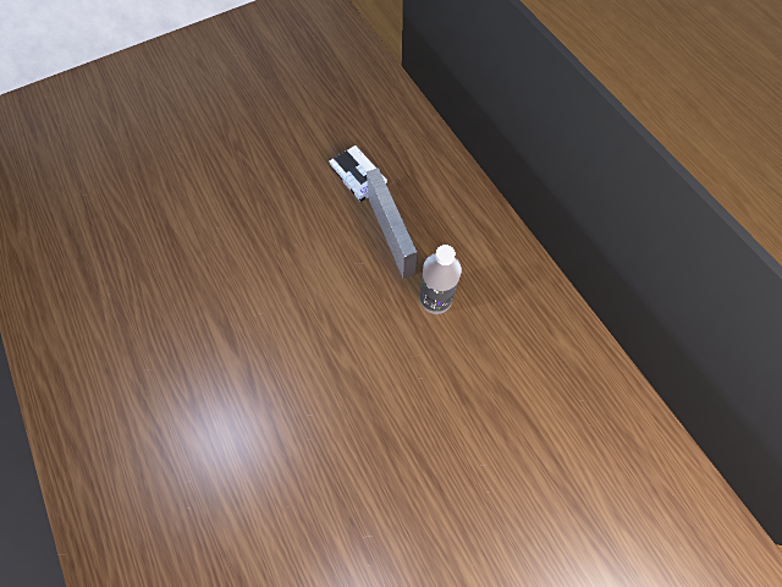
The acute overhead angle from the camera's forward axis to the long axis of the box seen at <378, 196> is 20 deg.
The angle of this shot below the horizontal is 67 deg.
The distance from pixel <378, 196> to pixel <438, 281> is 22.8 cm.
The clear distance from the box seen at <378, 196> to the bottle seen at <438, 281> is 3.3 cm.
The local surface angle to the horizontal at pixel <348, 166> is 0 deg.
